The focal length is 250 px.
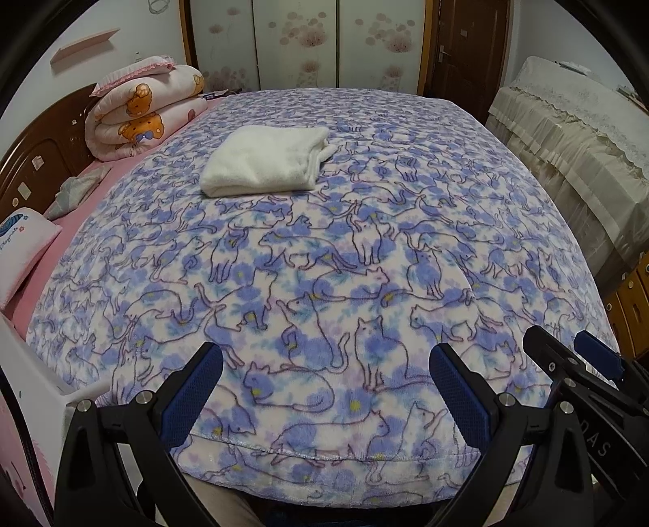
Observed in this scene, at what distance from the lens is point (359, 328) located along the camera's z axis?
323mm

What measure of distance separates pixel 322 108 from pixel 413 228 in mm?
838

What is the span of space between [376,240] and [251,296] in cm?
22.4

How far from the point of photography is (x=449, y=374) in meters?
0.092

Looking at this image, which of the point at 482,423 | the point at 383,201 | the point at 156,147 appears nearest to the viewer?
the point at 482,423

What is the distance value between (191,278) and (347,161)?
0.451 meters

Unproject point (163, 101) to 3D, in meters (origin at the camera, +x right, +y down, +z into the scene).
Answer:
(-0.750, -0.816, 0.774)

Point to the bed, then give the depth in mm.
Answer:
[446, 183], 530 mm

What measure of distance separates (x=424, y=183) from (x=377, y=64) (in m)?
1.807

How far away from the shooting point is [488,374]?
0.269m

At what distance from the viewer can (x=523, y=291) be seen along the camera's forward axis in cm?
34.7

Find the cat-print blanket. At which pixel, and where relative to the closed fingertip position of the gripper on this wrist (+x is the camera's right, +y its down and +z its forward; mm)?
(325, 304), offset (3, 6, 216)

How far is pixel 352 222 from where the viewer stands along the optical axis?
0.443 meters

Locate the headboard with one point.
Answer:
[36,150]

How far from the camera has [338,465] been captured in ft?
0.740

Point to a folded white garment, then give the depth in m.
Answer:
(263, 162), 0.504 m

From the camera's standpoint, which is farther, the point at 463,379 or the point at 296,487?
the point at 296,487

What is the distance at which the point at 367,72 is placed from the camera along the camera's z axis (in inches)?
61.19

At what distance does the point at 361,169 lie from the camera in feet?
1.805

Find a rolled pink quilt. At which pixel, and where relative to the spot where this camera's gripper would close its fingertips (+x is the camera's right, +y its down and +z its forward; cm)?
(141, 112), offset (-80.1, -75.6, 56.9)

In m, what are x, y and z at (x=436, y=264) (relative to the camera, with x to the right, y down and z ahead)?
(0.189, -0.018, 0.388)

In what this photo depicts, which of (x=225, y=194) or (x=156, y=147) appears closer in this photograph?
(x=225, y=194)
